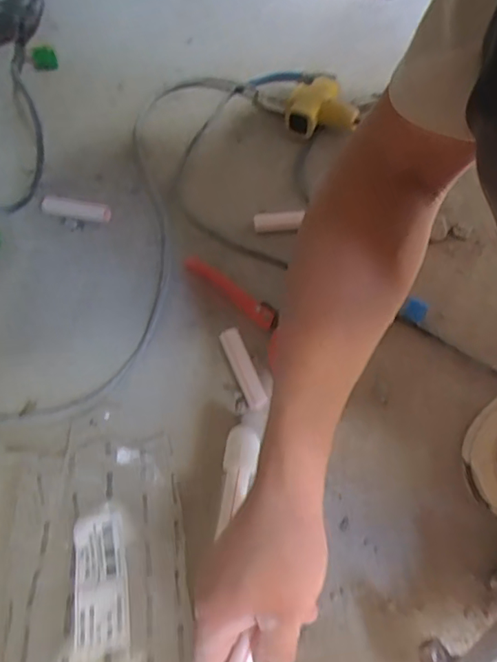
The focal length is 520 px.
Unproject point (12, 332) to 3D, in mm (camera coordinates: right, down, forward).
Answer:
(-269, 2, 596)

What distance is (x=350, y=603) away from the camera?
441 mm

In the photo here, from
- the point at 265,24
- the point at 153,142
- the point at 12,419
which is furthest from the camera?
the point at 265,24

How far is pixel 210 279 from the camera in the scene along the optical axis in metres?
0.577

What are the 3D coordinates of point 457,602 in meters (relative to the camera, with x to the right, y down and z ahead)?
(0.175, 0.228, 0.440)

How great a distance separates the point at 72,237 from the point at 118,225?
5.8 centimetres

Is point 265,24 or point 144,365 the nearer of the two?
point 144,365

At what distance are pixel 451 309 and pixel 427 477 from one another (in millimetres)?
180

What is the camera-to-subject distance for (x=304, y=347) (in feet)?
1.102

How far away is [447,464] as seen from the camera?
0.498 metres

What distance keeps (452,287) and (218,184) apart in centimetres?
31.1

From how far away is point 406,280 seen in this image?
36.1 cm

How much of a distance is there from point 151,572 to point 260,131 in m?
0.549

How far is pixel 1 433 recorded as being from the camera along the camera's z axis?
51.8cm

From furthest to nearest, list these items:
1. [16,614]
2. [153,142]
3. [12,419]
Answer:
1. [153,142]
2. [12,419]
3. [16,614]

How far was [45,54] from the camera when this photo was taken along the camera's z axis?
0.782m

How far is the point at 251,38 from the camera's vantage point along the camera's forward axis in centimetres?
88.3

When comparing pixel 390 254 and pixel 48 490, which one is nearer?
pixel 390 254

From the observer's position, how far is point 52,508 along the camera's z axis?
1.506 ft

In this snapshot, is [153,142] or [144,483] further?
[153,142]

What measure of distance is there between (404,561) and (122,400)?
0.993 feet

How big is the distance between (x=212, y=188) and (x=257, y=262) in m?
0.139

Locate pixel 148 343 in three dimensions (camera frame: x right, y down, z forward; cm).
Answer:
(-10.8, 1.4, 56.8)
